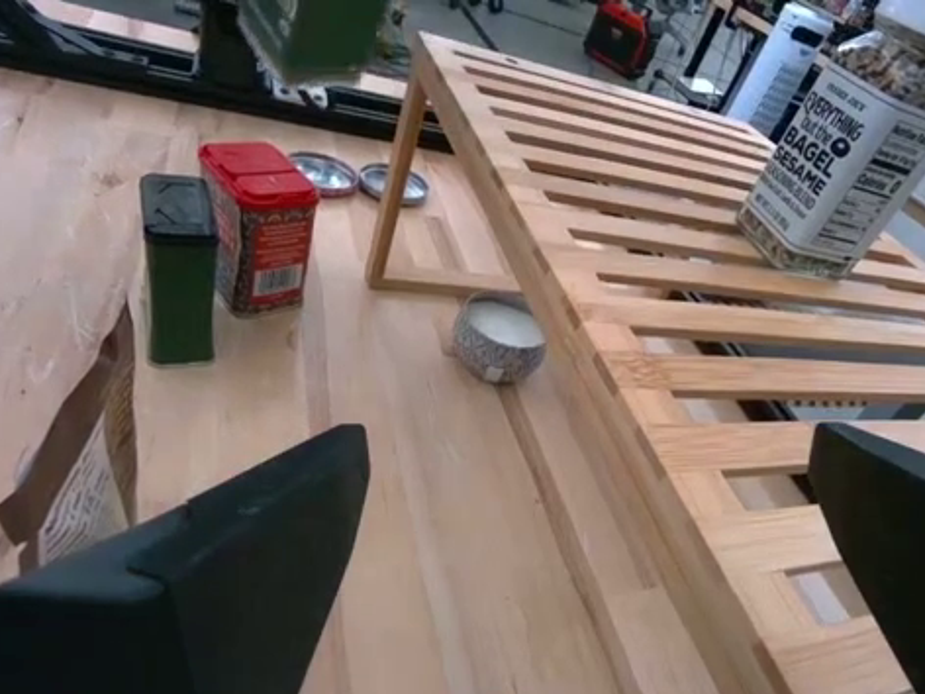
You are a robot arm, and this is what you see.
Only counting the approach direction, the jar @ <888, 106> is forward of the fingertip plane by 14.5 cm.
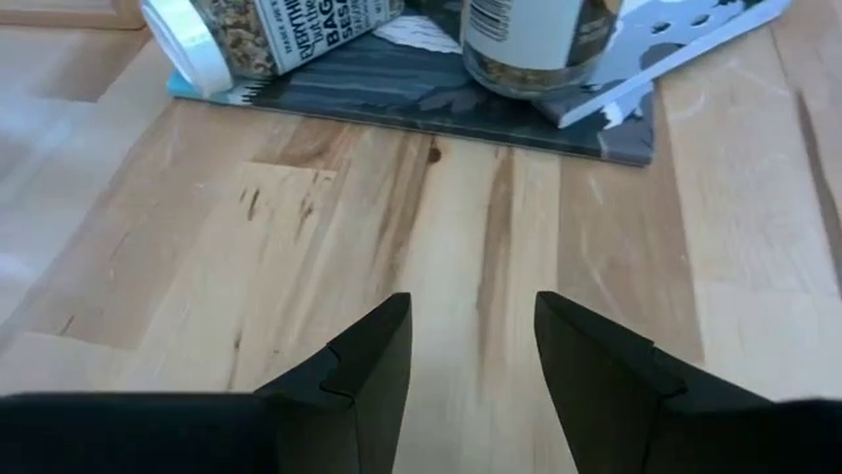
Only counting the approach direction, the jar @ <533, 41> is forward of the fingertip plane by 6.3 cm.
